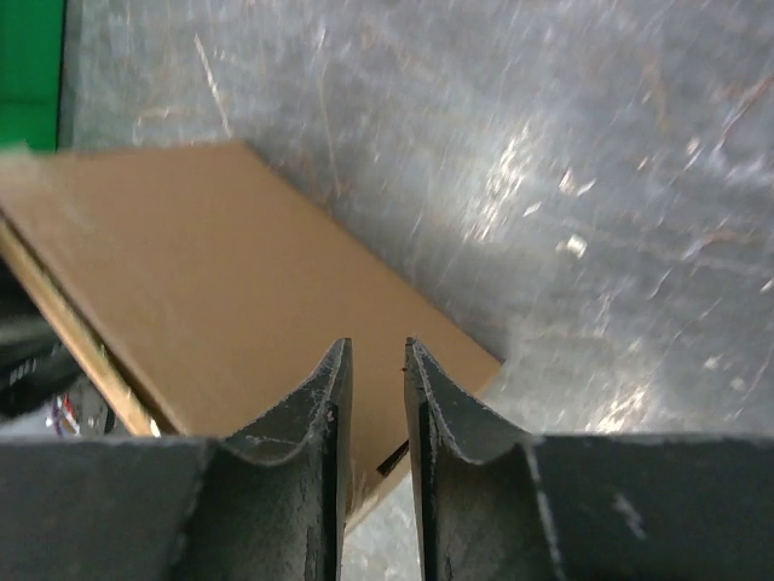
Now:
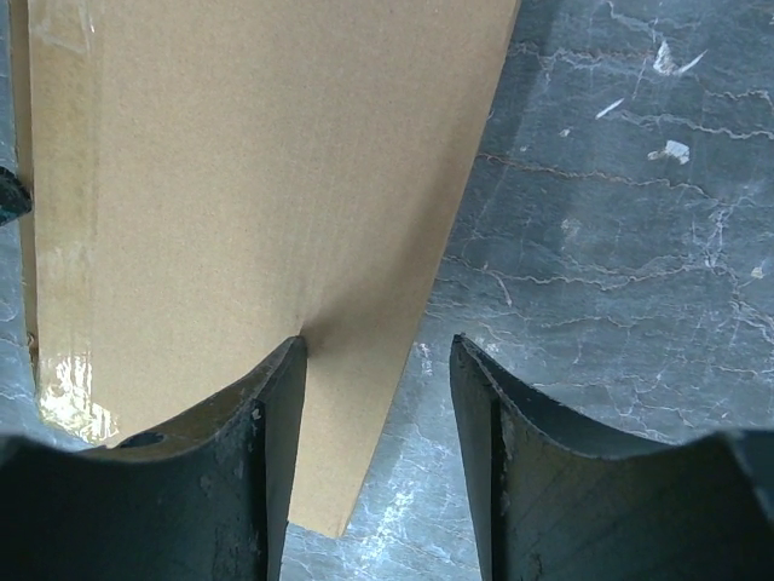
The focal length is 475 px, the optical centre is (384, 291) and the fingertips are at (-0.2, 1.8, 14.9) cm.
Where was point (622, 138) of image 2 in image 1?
[539, 230]
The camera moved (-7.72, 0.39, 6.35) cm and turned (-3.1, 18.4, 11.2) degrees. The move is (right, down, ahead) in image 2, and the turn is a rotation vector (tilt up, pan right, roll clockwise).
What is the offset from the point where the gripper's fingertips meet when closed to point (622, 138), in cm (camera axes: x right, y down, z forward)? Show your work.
Match in image 1: (539, 230)
Lens distortion: small
With the camera's turn undone = (539, 230) rotated by (3.1, -18.4, -11.2) degrees = (366, 194)
Shift in x = 366 - 622 = -256 px
Pixels from centre = 366 - 384 = -18 px
Depth = (focal length · move right - pixels from centre · move ahead) / shift = (475 · (-7.72) - (-18) · 6.35) / (-256) = (-3667 - (-114.3)) / (-256) = -3552.7 / (-256) = 13.9 cm
Right of the camera = (x - centre x) · depth / focal length = (622 - 384) · 13.9 / 475 = 7.0 cm
Down from the camera = (y - centre y) · depth / focal length = (138 - 291) · 13.9 / 475 = -4.5 cm
From the fingertips = (right, down, depth) - fingertips = (7.0, -4.5, 13.9) - (-0.2, 1.8, 14.9) = (7.2, -6.3, -1.0) cm
Between the fingers? no
